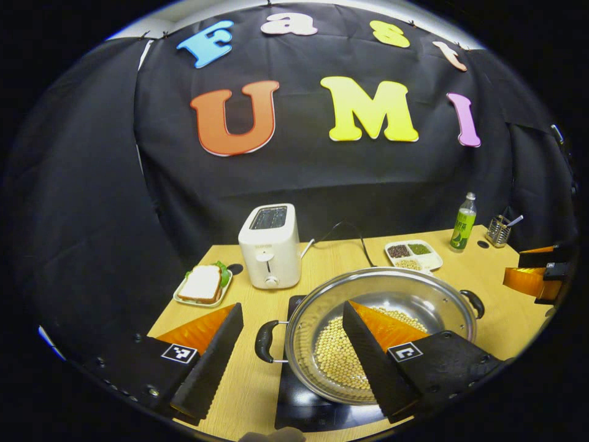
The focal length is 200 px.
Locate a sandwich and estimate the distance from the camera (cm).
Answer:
[202,283], 39.5 cm

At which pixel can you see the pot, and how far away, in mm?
[445,294], 221 mm

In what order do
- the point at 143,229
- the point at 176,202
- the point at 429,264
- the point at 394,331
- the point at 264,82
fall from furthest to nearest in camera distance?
1. the point at 176,202
2. the point at 143,229
3. the point at 264,82
4. the point at 429,264
5. the point at 394,331

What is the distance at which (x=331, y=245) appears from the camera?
60.3 cm

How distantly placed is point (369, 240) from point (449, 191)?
1.429 ft

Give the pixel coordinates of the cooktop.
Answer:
(297, 411)

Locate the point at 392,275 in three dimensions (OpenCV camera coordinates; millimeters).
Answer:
(162, 101, 283)

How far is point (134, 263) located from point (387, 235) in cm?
94.4

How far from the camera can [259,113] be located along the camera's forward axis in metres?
0.53

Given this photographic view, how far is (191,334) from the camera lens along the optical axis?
0.09m

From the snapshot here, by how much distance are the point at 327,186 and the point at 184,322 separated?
593 millimetres

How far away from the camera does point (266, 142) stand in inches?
22.31

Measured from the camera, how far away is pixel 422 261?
43.9 centimetres

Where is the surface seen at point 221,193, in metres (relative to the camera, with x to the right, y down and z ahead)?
(-0.246, -0.106, 0.627)

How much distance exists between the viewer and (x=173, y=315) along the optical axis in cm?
33.4

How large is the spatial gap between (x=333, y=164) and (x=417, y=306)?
0.51 metres

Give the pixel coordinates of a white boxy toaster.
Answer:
[269, 246]

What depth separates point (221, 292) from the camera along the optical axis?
0.40 metres

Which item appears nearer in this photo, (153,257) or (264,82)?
(264,82)

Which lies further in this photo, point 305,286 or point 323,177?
point 323,177

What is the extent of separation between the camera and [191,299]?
36.0cm
